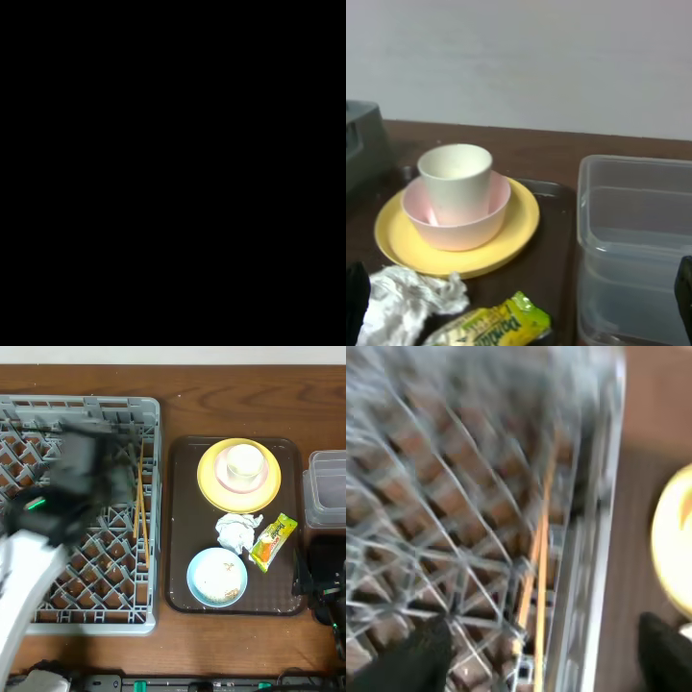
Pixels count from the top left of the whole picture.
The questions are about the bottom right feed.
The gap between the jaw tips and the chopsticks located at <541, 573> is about 9 in.
